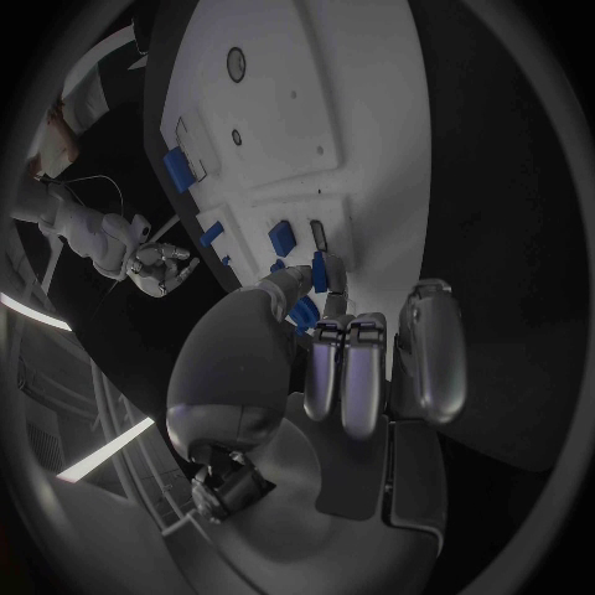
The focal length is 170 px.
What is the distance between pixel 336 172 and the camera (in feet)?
0.321

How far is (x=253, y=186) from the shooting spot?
0.143 meters

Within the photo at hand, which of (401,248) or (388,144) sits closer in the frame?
(388,144)

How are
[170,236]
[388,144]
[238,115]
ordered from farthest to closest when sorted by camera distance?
[170,236]
[238,115]
[388,144]

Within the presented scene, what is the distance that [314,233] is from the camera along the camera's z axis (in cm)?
13.2

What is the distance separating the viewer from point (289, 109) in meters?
0.077

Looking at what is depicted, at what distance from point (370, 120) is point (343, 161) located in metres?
0.026

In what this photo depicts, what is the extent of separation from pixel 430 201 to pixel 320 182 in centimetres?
7.4

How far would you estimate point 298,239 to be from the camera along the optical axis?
0.151 meters

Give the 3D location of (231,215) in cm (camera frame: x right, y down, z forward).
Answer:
(-9.9, -9.6, 21.7)

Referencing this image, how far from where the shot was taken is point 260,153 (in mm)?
112

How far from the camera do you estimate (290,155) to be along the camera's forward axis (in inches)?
3.91

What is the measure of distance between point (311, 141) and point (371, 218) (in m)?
0.055

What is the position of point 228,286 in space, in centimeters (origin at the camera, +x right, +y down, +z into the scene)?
(-24.9, -3.3, 55.2)

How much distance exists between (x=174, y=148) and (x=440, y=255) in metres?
0.355

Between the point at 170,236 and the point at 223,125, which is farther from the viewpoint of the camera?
the point at 170,236

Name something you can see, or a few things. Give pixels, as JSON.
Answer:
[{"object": "small blue peg", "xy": [321, 269]}]

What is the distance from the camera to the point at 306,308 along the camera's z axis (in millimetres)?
220
